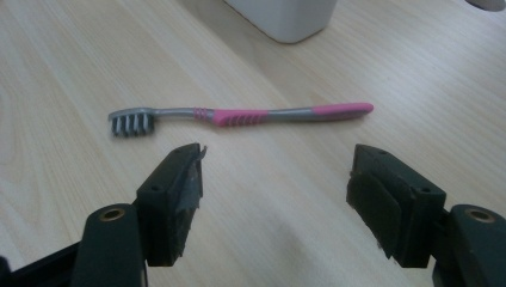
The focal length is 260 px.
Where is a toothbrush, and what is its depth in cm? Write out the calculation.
Position in the image: (133, 121)
Endpoints: (113, 123), (367, 104)
Apparent size = √((367 - 113)² + (123 - 104)²) = 255 px
Physical size ≈ 18.1 cm
Distance = focal length · physical size / apparent size = 260 · 18.1 / 255 = 18.5 cm
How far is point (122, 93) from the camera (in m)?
0.193
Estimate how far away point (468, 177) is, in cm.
17.8
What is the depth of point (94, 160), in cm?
16.6
